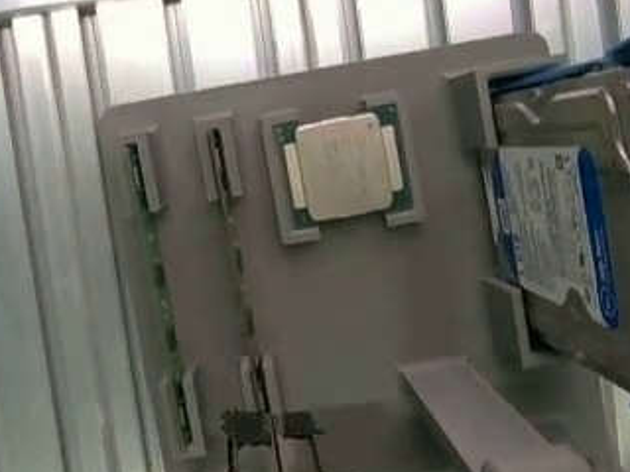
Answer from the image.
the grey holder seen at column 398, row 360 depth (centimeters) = 36.6
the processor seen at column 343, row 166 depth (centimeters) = 34.1
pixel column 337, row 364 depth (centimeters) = 36.3
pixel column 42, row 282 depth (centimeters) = 35.8
